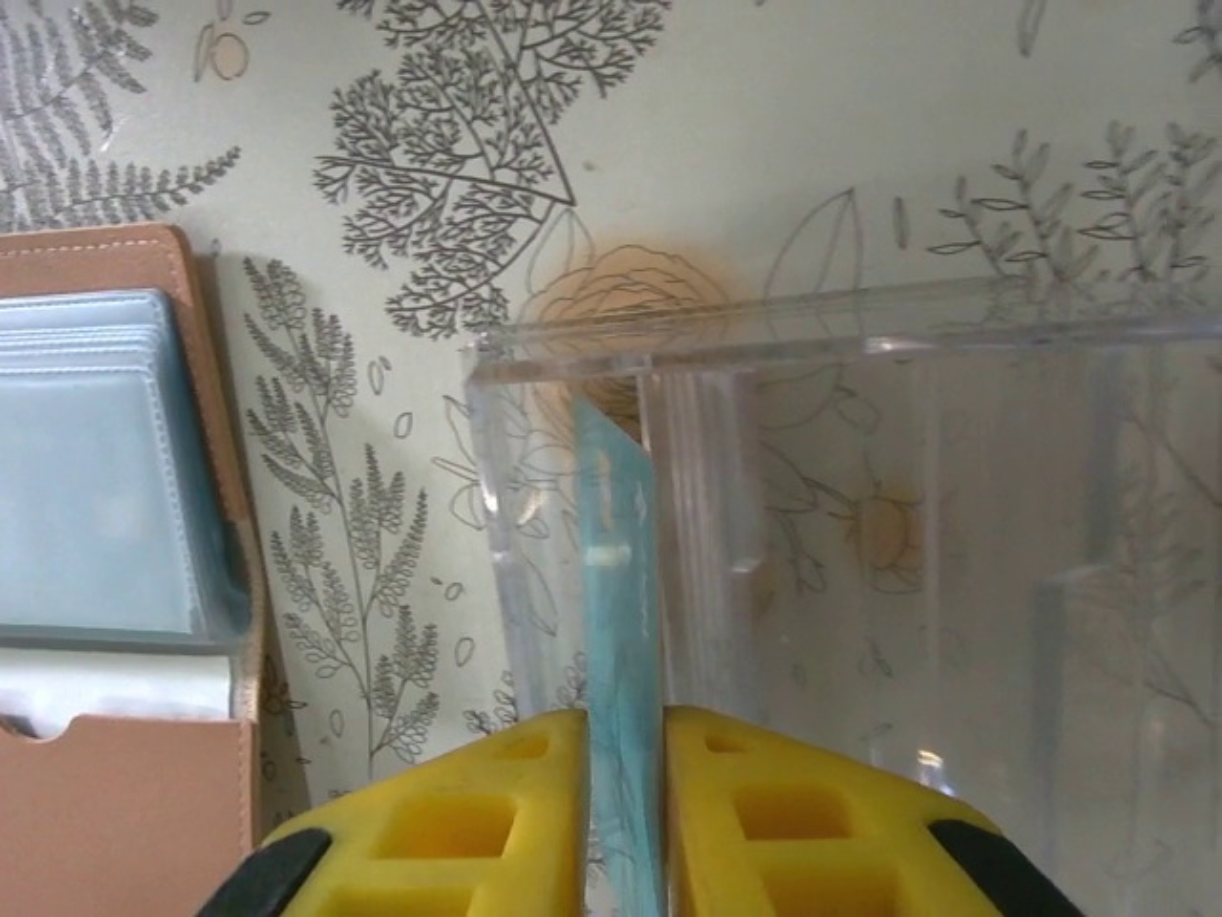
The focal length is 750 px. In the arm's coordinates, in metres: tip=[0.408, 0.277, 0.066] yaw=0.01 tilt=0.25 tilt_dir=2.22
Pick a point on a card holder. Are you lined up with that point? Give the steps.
Card holder: at (125, 810)
Spot straight below the gripper: (659, 587)
Error right in the image ~ -0.113 m
Error up in the image ~ -0.053 m
Image right, in the arm's axes = (cos(yaw), sin(yaw)) = (cos(0.01), sin(0.01)) = (1.000, 0.010)
Image up, in the arm's axes = (-sin(yaw), cos(yaw)) = (-0.010, 1.000)
Move = error right * image right + error up * image up = -0.113 * (1.000, 0.010) + (-0.053) * (-0.010, 1.000) = (-0.112, -0.054) m
Target = tip + move = (0.408, 0.277) + (-0.112, -0.054) = (0.296, 0.223) m
Length of the move = sqrt((-0.112)**2 + (-0.054)**2) = 0.124 m
Lined up (within 0.02 m)? 0.124 >= 0.02, so no
